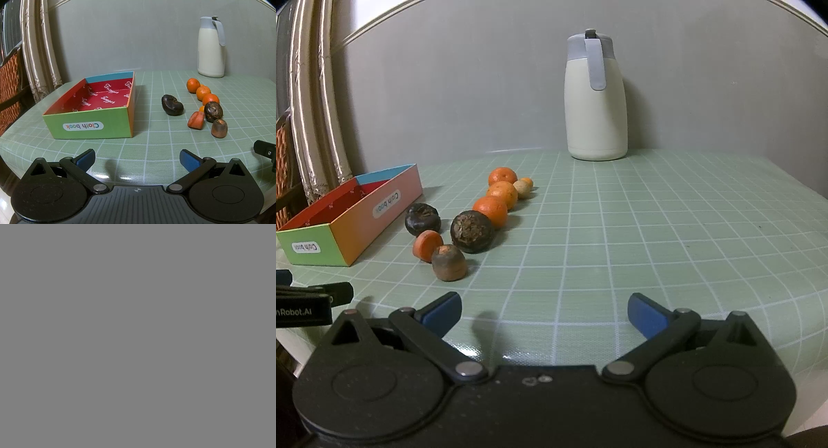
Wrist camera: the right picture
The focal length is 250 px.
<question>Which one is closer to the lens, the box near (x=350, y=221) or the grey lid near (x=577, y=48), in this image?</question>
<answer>the box</answer>
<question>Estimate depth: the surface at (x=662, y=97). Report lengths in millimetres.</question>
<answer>529 mm</answer>
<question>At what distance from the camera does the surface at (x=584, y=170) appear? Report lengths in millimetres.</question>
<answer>464 mm</answer>
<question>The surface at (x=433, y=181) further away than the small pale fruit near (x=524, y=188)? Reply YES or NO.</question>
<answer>YES</answer>
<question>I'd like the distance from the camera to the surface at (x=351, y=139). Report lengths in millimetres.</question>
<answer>701 mm</answer>
